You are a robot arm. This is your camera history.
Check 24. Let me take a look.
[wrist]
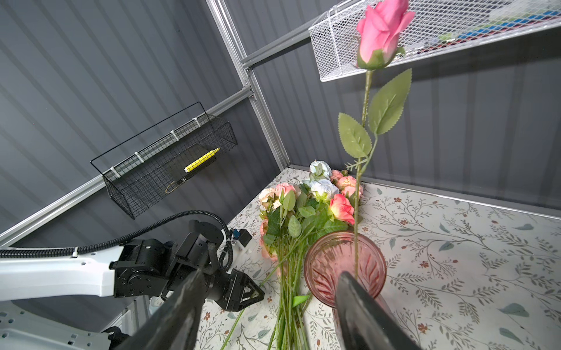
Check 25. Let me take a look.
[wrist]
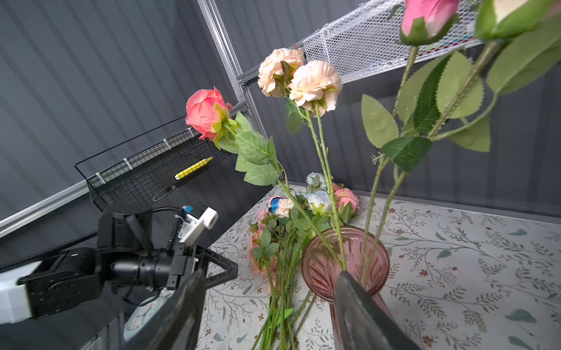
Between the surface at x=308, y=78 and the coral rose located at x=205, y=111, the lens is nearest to the surface at x=308, y=78.
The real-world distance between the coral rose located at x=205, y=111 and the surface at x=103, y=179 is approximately 48 cm.
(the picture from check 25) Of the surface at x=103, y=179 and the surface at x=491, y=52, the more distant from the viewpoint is the surface at x=103, y=179.
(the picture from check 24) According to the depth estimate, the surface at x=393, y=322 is 7 cm from the camera.
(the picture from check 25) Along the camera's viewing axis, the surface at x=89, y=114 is 55 cm out.
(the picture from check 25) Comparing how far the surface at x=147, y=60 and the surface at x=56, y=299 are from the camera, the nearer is the surface at x=56, y=299.
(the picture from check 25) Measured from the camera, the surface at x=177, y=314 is 7 cm away.
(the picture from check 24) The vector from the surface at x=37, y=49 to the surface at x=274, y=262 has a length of 78 cm.
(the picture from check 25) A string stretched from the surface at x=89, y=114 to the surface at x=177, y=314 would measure 70 cm.
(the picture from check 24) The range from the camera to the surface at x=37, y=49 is 48 cm.
